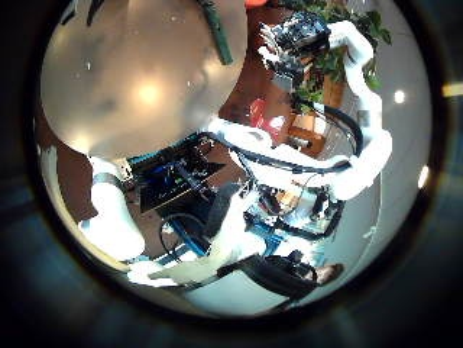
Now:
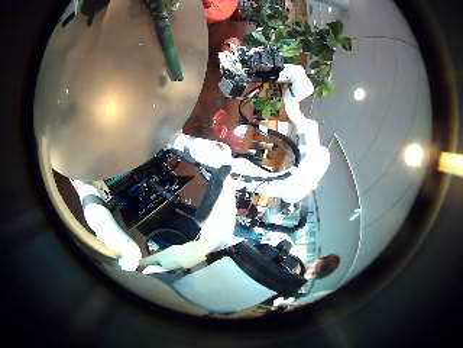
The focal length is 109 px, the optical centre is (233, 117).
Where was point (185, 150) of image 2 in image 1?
[221, 134]
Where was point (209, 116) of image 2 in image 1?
[245, 105]
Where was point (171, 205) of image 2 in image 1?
[196, 193]
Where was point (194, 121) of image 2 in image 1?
[230, 108]
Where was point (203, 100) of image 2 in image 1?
[240, 89]
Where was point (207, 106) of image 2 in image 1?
[244, 95]
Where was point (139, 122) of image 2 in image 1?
[171, 99]
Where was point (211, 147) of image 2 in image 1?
[250, 133]
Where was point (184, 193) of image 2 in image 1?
[212, 178]
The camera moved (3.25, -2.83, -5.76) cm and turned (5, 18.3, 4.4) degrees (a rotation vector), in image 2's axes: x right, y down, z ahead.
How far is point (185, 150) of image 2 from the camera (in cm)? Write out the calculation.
In image 1: (221, 134)
Lens distortion: small
Corrected for the turn = (221, 134) rotated by (-5, -18.3, -4.4) degrees = (184, 148)
Parallax in y = 148 − 150 = -2 px, too small to triangulate
Estimated depth ≈ 42.7 cm
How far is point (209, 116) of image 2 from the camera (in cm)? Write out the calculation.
In image 1: (245, 105)
Lens distortion: small
Corrected for the turn = (245, 105) rotated by (-5, -18.3, -4.4) degrees = (209, 115)
Parallax in y = 115 − 116 = -1 px, too small to triangulate
Estimated depth ≈ 211.9 cm
